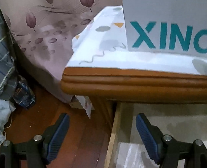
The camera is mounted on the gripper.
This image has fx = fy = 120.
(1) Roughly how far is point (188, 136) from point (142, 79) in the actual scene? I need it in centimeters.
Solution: 27.1 cm or so.
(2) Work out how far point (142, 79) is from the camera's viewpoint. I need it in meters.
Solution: It's about 0.121 m away.
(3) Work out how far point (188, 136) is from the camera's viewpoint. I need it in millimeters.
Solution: Point (188, 136) sits about 236 mm away.
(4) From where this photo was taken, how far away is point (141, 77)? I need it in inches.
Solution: Looks like 4.8 in.
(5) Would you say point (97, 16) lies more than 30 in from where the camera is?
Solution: Nope
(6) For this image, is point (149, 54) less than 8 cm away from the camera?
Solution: Nope
